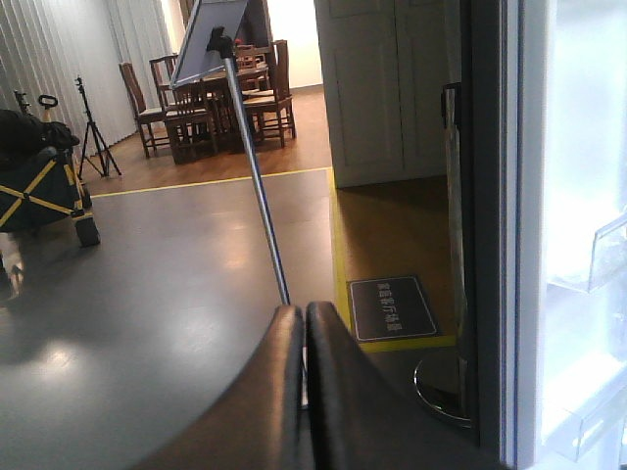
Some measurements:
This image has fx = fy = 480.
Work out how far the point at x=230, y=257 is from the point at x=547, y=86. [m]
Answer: About 2.16 m.
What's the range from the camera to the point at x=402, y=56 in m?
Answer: I'd say 3.16 m.
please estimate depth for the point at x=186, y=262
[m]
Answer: Close to 2.57 m.
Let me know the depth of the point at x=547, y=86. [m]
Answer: It's roughly 0.53 m from the lens.
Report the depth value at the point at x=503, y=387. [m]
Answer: Maybe 0.68 m.
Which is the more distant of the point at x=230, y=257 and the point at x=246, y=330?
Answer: The farther one is the point at x=230, y=257.
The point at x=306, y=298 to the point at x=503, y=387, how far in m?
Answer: It's about 1.40 m.
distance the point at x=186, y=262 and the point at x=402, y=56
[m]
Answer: Approximately 1.89 m.
